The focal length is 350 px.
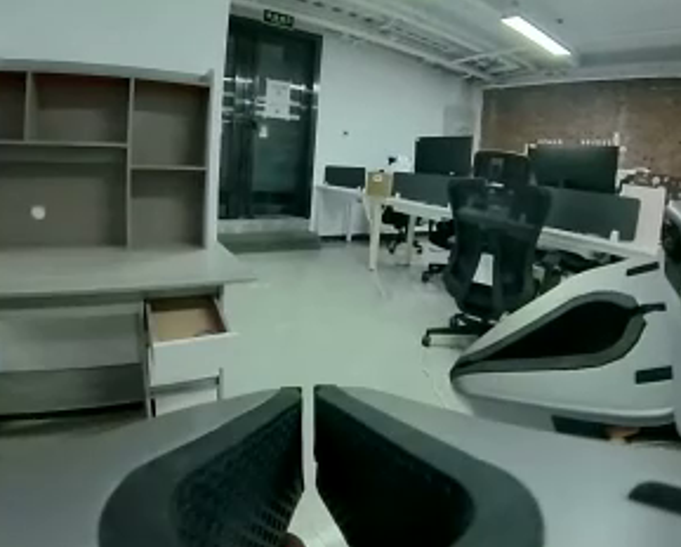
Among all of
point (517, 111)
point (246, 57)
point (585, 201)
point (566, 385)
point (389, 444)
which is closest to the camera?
point (389, 444)

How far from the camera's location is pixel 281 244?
13.059 ft

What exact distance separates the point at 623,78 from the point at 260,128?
15.815 ft

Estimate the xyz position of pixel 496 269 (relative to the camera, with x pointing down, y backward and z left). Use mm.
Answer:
(-5, -1732, -776)

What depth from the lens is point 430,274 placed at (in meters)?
3.47

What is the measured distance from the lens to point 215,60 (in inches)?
41.84

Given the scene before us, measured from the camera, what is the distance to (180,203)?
45.14 inches

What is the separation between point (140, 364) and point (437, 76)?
17.914 feet

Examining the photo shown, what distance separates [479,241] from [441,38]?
3682 millimetres

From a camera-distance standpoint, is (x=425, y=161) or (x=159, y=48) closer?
(x=159, y=48)

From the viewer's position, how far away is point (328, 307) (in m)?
2.56

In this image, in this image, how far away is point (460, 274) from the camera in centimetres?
186.8

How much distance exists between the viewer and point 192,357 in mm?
786

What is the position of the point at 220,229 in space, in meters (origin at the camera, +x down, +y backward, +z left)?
(-0.467, -3.773, 1.328)

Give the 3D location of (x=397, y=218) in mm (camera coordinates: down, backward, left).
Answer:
(-639, -4118, -667)

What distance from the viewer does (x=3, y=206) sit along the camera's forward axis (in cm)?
82.1

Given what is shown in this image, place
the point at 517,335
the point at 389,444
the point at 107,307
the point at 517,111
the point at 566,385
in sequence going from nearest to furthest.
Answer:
1. the point at 389,444
2. the point at 566,385
3. the point at 517,335
4. the point at 107,307
5. the point at 517,111

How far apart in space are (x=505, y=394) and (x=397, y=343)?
2.06 metres

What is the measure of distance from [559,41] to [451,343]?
334.2 centimetres

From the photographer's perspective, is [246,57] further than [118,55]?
Yes

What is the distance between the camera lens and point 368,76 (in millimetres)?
4263

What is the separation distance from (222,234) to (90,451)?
3.92m

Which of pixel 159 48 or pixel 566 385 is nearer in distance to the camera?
pixel 566 385
